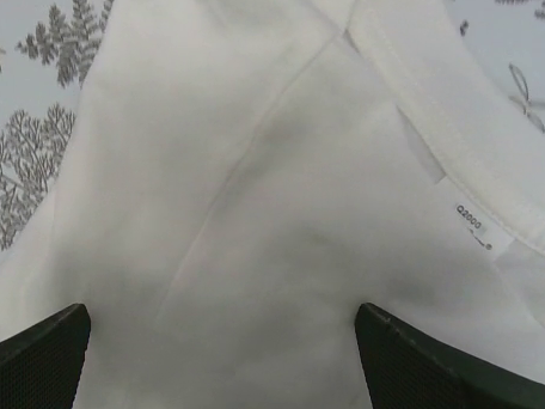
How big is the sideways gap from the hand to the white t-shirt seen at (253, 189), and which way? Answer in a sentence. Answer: The sideways correction needed to align the end effector with the white t-shirt seen at (253, 189) is 1.0 cm to the right.
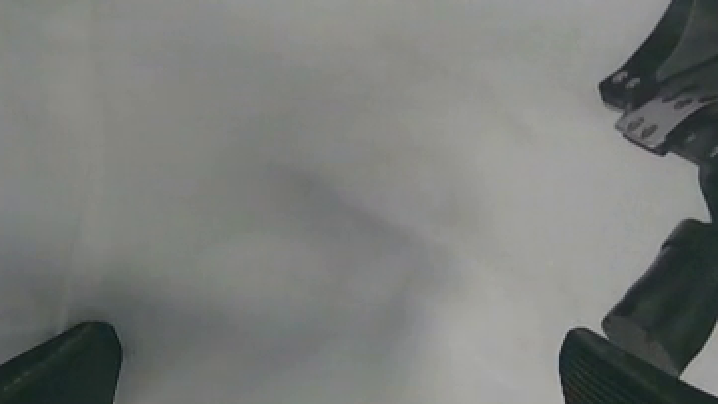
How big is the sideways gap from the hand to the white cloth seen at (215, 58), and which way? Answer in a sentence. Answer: The sideways correction needed to align the end effector with the white cloth seen at (215, 58) is 2.0 cm to the left.
